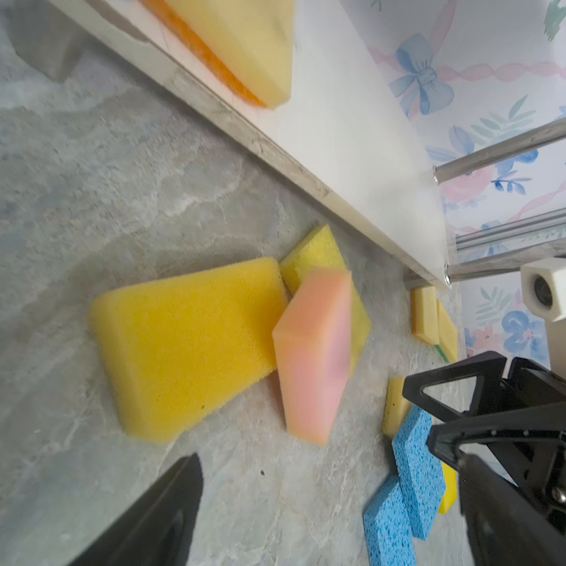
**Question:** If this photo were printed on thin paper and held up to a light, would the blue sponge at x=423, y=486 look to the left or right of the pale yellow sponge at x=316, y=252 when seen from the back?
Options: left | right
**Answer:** left

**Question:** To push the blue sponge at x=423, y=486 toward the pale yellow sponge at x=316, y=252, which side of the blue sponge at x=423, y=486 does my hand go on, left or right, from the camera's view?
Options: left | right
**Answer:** right

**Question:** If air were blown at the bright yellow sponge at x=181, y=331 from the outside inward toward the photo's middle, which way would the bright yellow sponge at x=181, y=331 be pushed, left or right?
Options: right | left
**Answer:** right

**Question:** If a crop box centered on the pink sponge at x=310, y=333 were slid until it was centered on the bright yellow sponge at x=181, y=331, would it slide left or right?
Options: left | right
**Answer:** left

